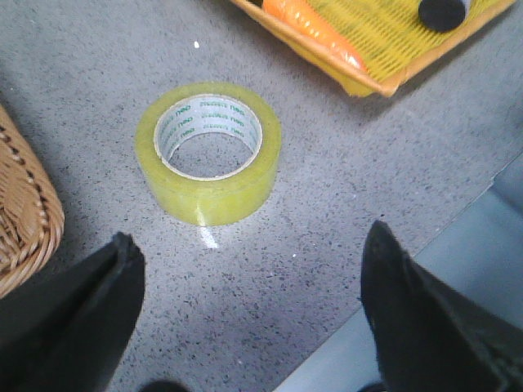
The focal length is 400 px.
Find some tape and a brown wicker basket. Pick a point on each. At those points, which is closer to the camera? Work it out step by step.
Tape: at (191, 110), depth ≈ 33.4 cm
Brown wicker basket: at (31, 214), depth ≈ 25.3 cm
Depths: 25.3 < 33.4
Answer: brown wicker basket
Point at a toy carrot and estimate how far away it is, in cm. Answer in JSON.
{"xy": [302, 14], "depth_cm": 39.5}
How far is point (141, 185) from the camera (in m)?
0.334
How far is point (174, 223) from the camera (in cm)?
31.8
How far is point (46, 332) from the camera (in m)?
0.068
